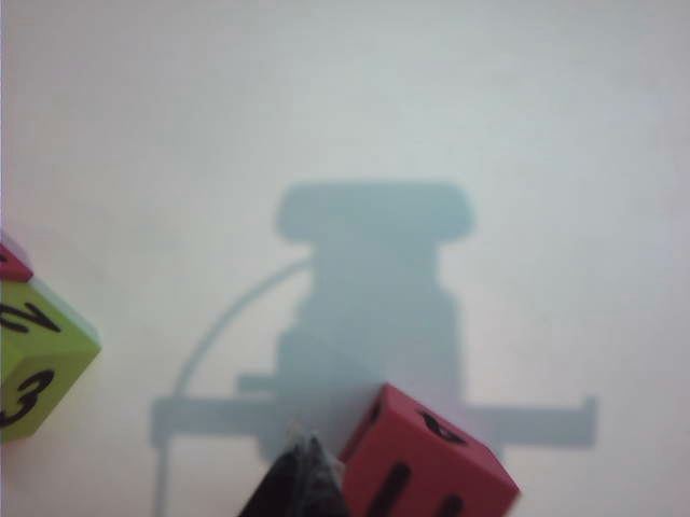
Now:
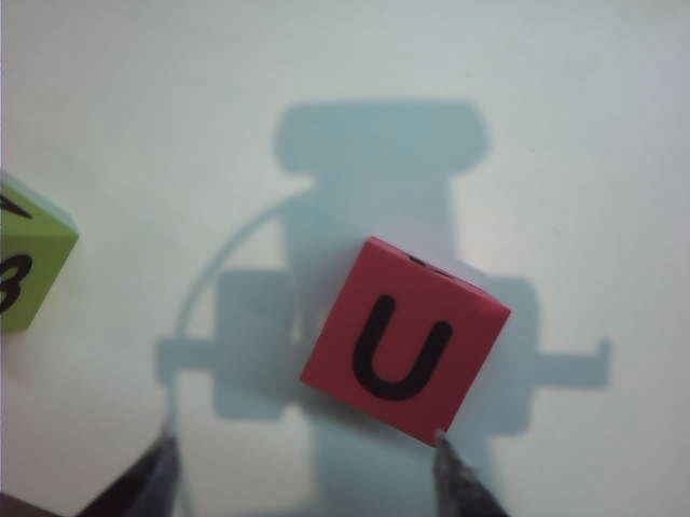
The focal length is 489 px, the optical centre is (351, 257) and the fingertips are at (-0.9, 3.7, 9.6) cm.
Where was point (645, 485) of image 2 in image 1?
out of view
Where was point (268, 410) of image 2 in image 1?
out of view
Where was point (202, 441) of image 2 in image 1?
out of view
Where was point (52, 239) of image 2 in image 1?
[75, 354]
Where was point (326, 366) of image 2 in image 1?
out of view
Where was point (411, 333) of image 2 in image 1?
[422, 504]
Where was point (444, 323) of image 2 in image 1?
[456, 497]
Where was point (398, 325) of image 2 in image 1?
[411, 496]
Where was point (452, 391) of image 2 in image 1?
out of view
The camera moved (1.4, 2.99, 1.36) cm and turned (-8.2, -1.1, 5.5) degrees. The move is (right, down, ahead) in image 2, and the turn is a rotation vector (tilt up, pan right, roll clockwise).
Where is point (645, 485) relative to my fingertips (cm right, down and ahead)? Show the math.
Same point in image 1: out of view, so can't triangulate
Depth ≈ 20.1 cm
Right of the camera = (x − centre x) × depth ÷ focal length = (645 − 351) × 20.1 ÷ 489 = 12.1 cm
Down from the camera = (y − centre y) × depth ÷ focal length = (485 − 257) × 20.1 ÷ 489 = 9.4 cm
Offset = (right, down, depth) − fingertips = (12.1, 9.4, 20.1) − (-0.9, 3.7, 9.6) = (13.0, 5.7, 10.5) cm
Is that point where the fingertips would close? no
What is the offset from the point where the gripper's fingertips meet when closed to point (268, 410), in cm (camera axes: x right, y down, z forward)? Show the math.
Same point in image 1: out of view, so can't triangulate
Depth ≈ 21.6 cm
Right of the camera = (x − centre x) × depth ÷ focal length = (268 − 351) × 21.6 ÷ 489 = -3.7 cm
Down from the camera = (y − centre y) × depth ÷ focal length = (410 − 257) × 21.6 ÷ 489 = 6.8 cm
Offset = (right, down, depth) − fingertips = (-3.7, 6.8, 21.6) − (-0.9, 3.7, 9.6) = (-2.8, 3.1, 12.0) cm
Is that point where the fingertips would close? no
